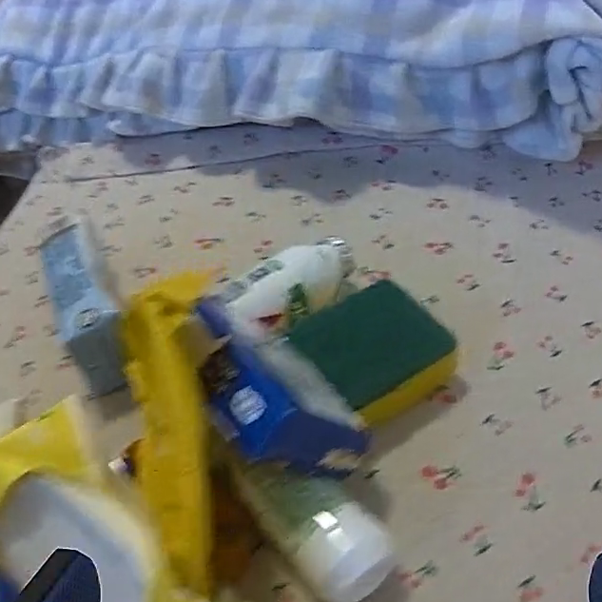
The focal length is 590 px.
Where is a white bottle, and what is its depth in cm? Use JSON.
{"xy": [320, 526], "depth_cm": 22.2}
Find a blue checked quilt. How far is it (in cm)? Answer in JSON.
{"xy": [325, 21], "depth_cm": 34.5}
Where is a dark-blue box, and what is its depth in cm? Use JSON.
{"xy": [279, 412], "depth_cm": 20.3}
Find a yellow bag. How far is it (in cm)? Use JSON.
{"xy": [154, 534], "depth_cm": 17.3}
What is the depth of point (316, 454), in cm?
22.0
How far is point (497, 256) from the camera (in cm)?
34.7
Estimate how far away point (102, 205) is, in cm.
42.1
